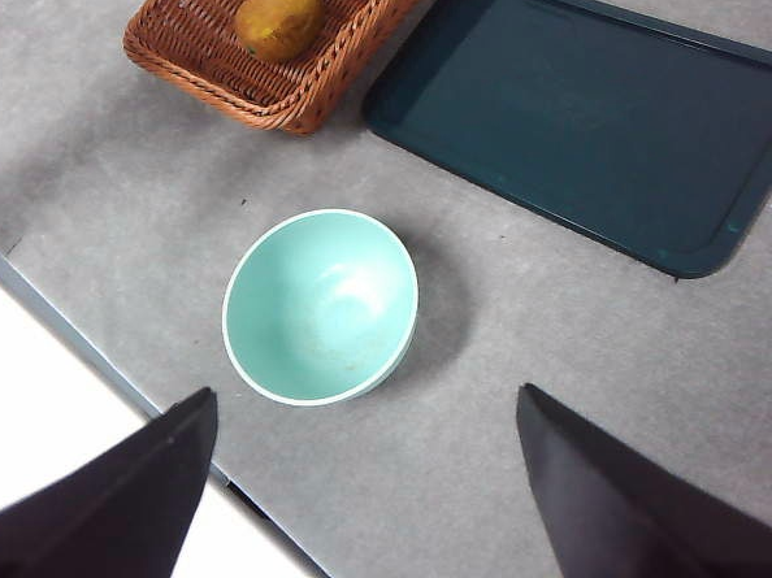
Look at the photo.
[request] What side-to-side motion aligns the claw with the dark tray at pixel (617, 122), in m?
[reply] 0.165 metres right.
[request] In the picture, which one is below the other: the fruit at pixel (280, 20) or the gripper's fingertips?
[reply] The gripper's fingertips.
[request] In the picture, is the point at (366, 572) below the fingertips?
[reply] Yes.
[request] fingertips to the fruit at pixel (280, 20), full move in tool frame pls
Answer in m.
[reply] 0.066 metres left, 0.084 metres up, 0.381 metres forward.
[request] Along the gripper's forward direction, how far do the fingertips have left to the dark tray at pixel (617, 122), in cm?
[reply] 28.9 centimetres.
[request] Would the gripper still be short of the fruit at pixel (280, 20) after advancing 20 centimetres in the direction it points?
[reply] Yes.
